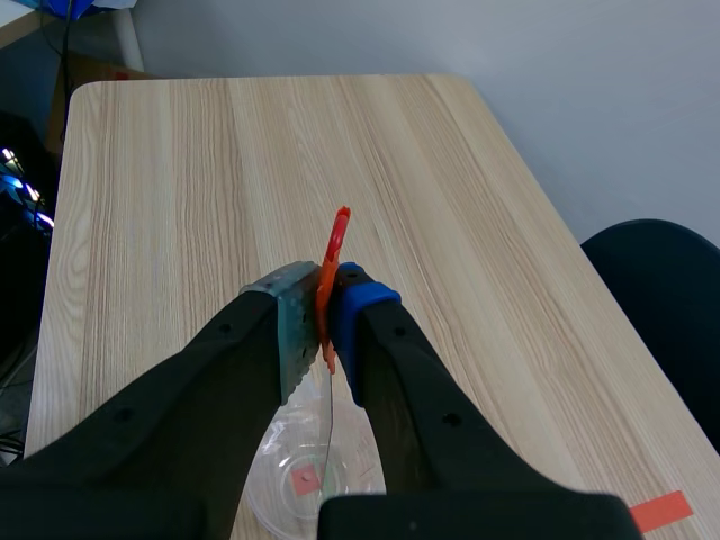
**Question:** Estimate how far from the lens point (681, 104) is.
a) 0.114 metres
b) 0.203 metres
c) 0.361 metres
d) 0.642 metres
**Answer:** d

**Question:** Let me know the depth of point (527, 358).
a) 0.214 metres
b) 0.102 metres
c) 0.449 metres
d) 0.939 metres
**Answer:** c

**Question:** Depth reading at point (324, 36)?
a) 1.239 metres
b) 0.741 metres
c) 2.071 metres
d) 0.443 metres
**Answer:** b

